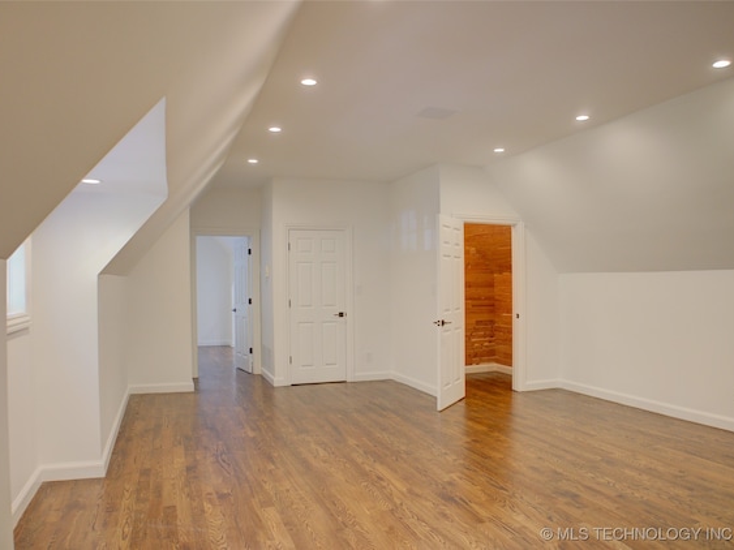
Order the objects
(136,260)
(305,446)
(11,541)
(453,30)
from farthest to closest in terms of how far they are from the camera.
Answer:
(136,260), (305,446), (453,30), (11,541)

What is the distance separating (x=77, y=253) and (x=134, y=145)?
1560 mm

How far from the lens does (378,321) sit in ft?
23.7

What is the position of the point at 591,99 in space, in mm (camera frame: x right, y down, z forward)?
(1681, -1315, 3939)

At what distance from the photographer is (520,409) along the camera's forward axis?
556cm

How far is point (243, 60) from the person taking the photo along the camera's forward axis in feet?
7.66

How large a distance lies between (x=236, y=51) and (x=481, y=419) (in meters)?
4.23

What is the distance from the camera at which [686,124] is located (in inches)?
158

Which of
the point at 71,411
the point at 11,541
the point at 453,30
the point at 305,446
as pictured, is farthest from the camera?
the point at 305,446

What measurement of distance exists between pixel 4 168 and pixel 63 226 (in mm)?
2598

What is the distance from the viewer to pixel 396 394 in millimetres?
6317

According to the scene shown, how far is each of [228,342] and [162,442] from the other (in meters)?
7.16

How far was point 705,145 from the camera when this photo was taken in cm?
401

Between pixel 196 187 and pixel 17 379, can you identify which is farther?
pixel 196 187

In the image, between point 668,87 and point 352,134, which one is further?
point 352,134

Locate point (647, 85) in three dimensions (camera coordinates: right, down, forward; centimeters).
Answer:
(195, -132, 366)

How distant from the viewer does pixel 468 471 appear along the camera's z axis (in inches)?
148

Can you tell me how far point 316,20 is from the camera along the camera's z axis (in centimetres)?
269

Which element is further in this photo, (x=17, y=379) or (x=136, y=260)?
(x=136, y=260)

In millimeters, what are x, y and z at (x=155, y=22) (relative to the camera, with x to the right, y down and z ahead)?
(-482, -575, 1179)

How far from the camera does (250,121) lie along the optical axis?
4.36 m

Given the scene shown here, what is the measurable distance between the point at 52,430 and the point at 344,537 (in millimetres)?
2208

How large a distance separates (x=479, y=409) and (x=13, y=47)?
537 centimetres
